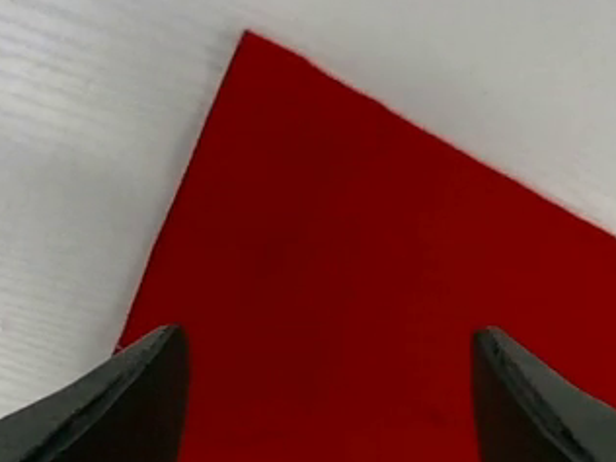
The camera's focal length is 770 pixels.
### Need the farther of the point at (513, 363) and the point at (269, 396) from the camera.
The point at (269, 396)

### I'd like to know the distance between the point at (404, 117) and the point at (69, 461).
Roughly 18cm

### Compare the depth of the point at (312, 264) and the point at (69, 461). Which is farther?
The point at (312, 264)

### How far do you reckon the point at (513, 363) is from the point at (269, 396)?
Roughly 14cm

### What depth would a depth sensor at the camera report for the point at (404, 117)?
Roughly 24cm

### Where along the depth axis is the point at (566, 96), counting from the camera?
Roughly 25cm

